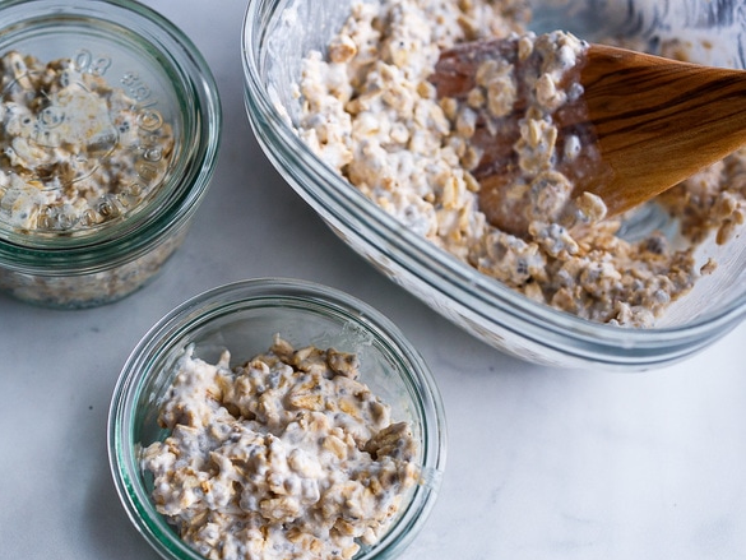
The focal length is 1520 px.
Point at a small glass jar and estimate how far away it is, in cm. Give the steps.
Pixel: (244, 341)
Edges: (109, 435), (438, 397)
Size in pixels = √((438 − 109)² + (435 − 397)²) = 331 px
Physical size ≈ 11.2 cm
Depth = focal length × physical size ÷ size in pixels = 1520 × 11.2 ÷ 331 = 51.4 cm
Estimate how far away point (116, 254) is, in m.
0.497
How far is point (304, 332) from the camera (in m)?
0.525
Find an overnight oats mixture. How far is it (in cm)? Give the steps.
Pixel: (278, 462)
Edges: (143, 449), (418, 477)
Size in pixels = √((418 − 143)² + (477 − 449)²) = 276 px
Physical size ≈ 8.8 cm
Depth = focal length × physical size ÷ size in pixels = 1520 × 8.8 ÷ 276 = 48.5 cm
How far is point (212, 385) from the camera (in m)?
0.504
